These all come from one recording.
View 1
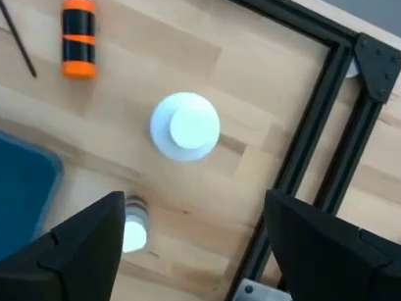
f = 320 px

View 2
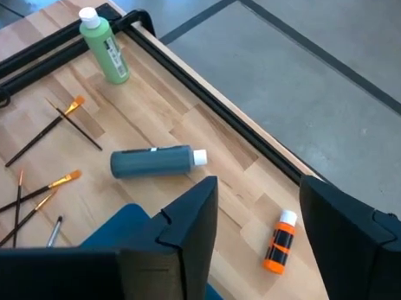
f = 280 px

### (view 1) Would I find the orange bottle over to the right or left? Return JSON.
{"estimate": "left"}

